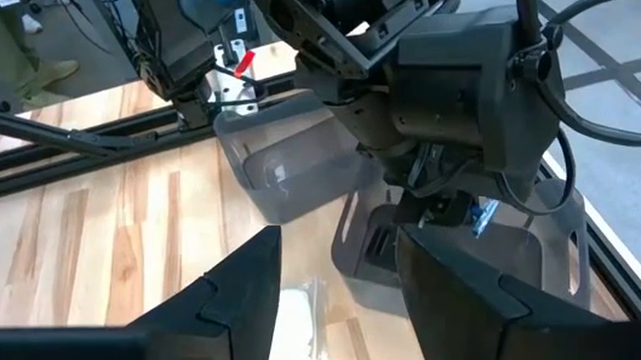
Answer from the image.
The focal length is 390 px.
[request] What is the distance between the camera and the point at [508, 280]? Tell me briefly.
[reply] The estimated depth of the point at [508, 280] from the camera is 7.3cm.
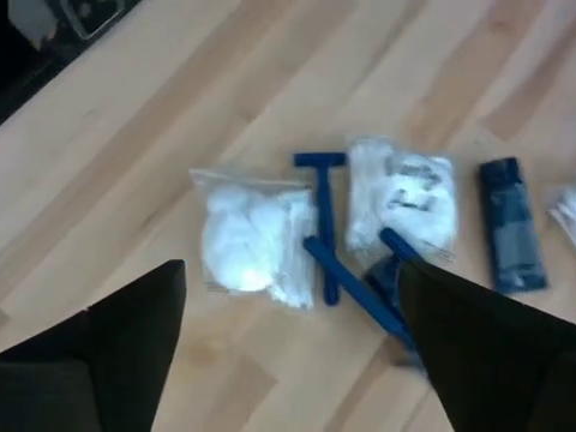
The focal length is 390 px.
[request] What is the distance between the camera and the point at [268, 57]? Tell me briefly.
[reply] The estimated depth of the point at [268, 57] from the camera is 32.3cm.
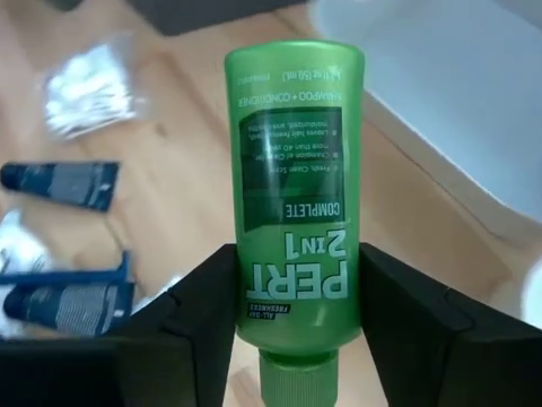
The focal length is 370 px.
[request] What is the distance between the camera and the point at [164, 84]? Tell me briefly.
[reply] The estimated depth of the point at [164, 84] from the camera is 33.1cm.
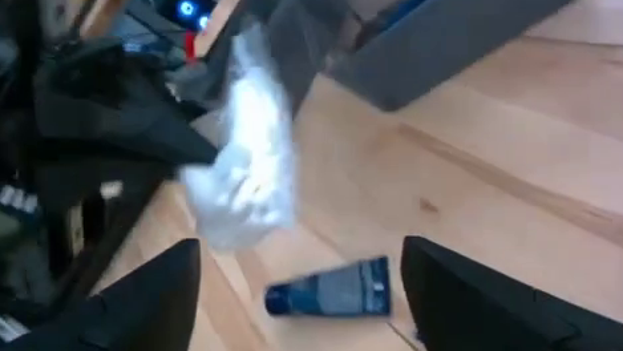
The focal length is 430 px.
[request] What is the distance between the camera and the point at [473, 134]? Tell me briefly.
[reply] The estimated depth of the point at [473, 134] from the camera is 32.9cm.
